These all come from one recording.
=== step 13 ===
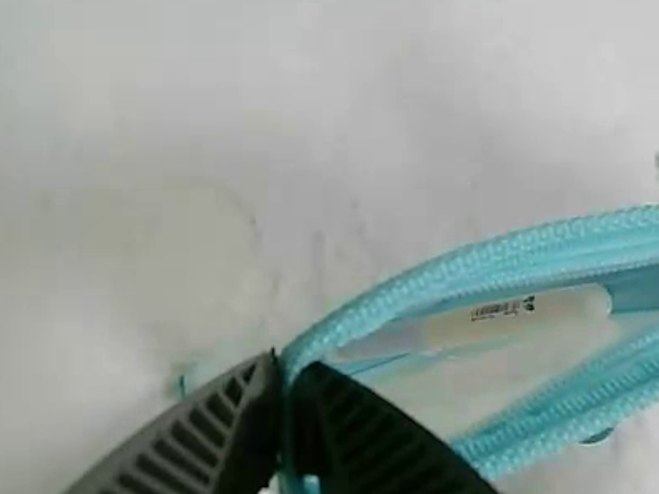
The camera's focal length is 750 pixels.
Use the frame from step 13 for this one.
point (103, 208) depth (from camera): 14.3 in.
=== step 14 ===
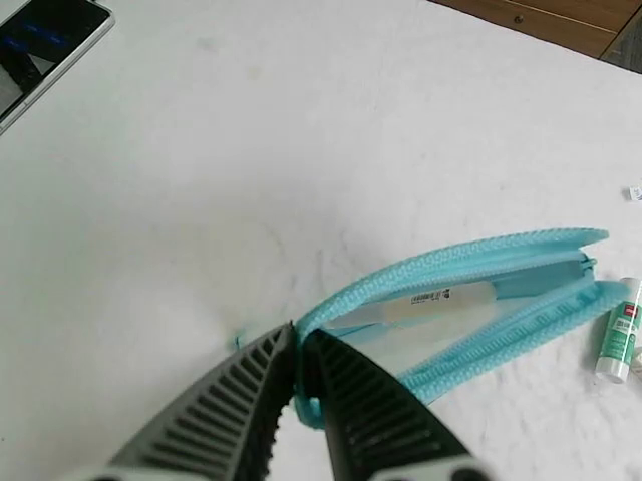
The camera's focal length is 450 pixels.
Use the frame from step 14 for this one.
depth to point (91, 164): 15.3 in.
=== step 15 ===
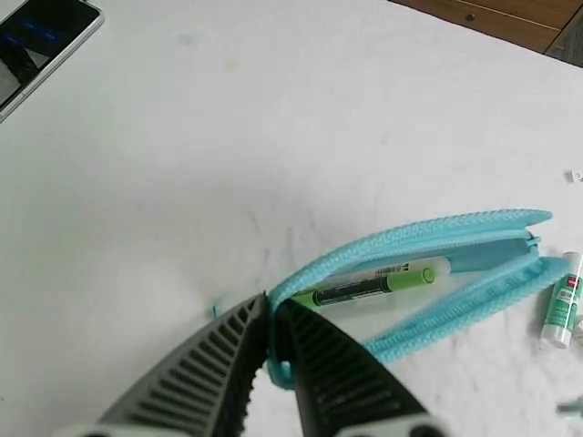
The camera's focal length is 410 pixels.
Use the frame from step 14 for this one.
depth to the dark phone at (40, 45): 17.2 in.
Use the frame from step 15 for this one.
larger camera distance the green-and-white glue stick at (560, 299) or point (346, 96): Point (346, 96).
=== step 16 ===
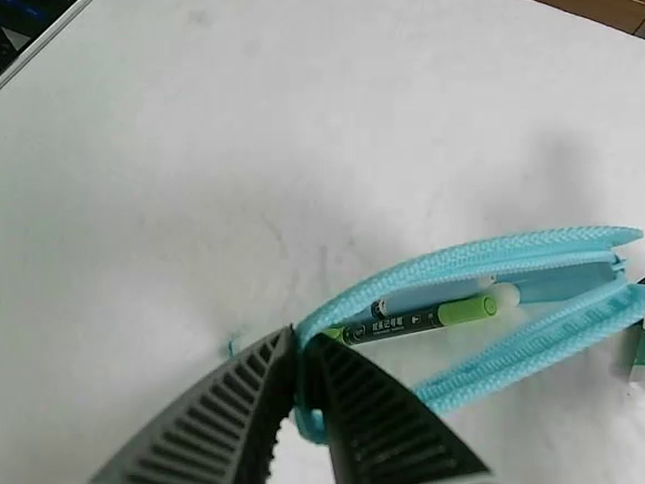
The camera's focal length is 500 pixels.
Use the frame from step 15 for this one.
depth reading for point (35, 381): 12.4 in.
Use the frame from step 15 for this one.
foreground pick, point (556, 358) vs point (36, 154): Point (556, 358).
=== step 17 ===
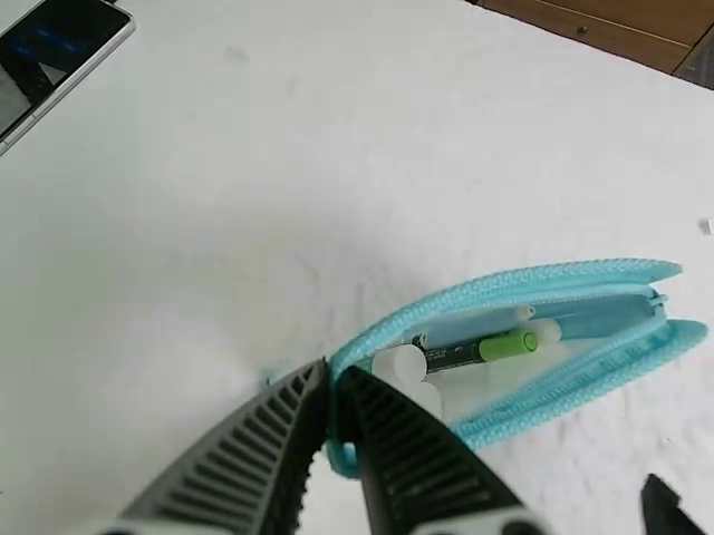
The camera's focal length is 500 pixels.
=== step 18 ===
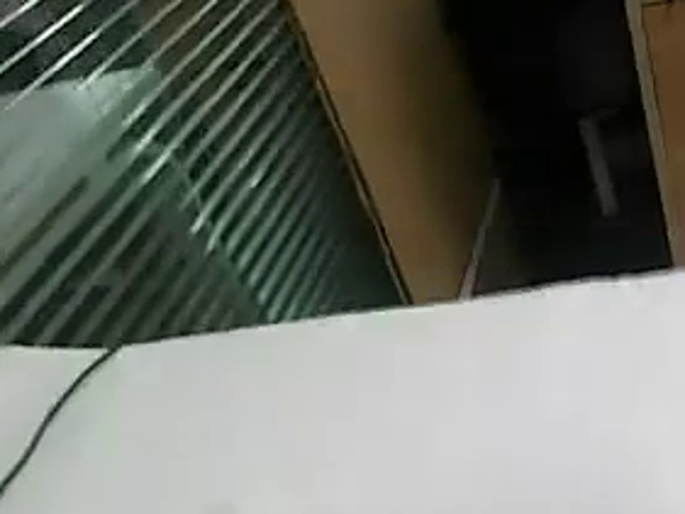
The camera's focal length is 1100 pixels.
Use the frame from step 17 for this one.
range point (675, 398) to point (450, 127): 9.7 in.
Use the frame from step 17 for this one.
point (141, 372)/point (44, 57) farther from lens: Point (44, 57).
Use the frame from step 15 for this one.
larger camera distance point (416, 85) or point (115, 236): Point (416, 85).
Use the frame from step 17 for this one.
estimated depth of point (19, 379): 13.0 in.
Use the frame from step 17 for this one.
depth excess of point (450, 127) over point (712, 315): 2.3 in.
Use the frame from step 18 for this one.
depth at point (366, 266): 53.4 in.
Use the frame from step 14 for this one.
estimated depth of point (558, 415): 12.3 in.
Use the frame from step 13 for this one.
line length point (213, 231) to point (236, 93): 3.0 in.
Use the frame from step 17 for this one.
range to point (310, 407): 4.6 in.
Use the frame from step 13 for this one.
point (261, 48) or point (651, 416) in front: Point (651, 416).
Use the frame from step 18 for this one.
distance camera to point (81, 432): 24.3 in.
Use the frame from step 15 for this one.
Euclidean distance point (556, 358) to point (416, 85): 10.7 in.
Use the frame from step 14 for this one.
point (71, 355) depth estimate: 13.0 in.
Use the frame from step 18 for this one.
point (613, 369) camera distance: 18.3 in.
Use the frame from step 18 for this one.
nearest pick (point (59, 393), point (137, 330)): Point (59, 393).
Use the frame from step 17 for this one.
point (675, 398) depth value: 12.7 in.
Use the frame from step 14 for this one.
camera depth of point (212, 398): 3.9 in.
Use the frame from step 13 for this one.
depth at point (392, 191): 14.4 in.
